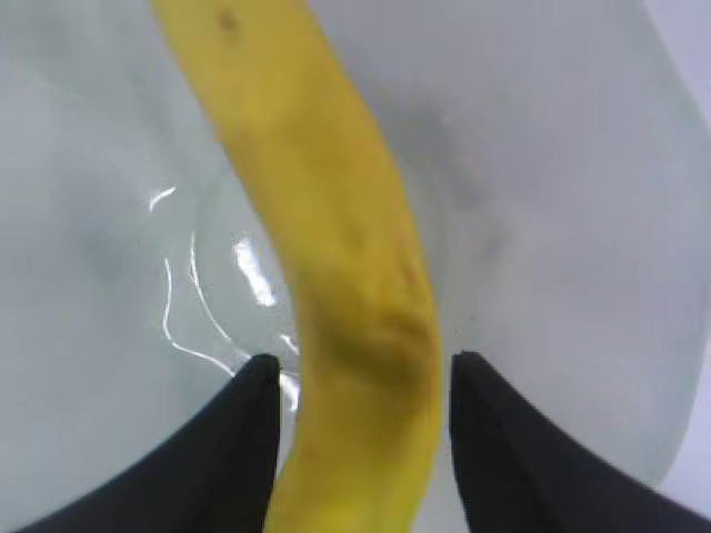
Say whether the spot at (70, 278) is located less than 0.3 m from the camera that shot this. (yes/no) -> yes
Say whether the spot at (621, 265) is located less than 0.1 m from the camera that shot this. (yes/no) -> no
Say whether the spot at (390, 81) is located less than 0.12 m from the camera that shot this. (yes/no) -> no
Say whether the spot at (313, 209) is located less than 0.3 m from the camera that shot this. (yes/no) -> yes
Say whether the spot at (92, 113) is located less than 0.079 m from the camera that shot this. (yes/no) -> no
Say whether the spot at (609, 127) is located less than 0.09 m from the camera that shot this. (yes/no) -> no
